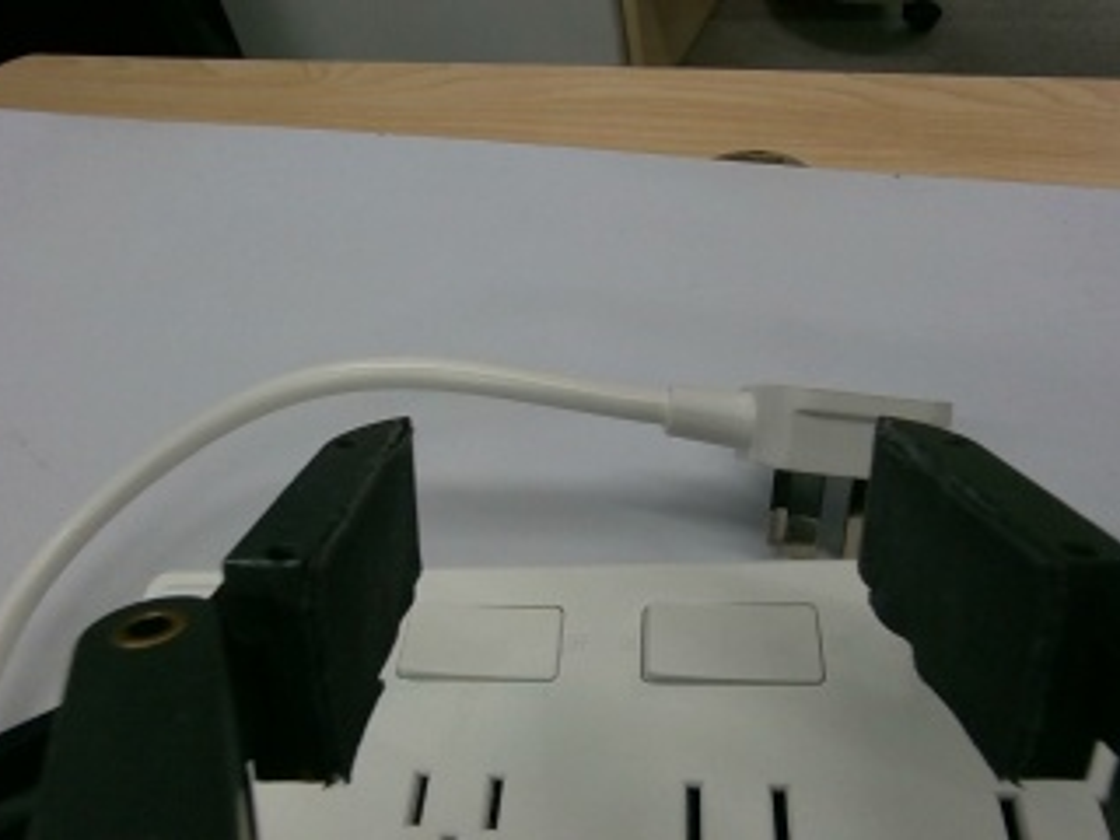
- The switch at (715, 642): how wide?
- That'd be about 1.3 cm.
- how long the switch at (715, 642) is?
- Approximately 2.9 cm.
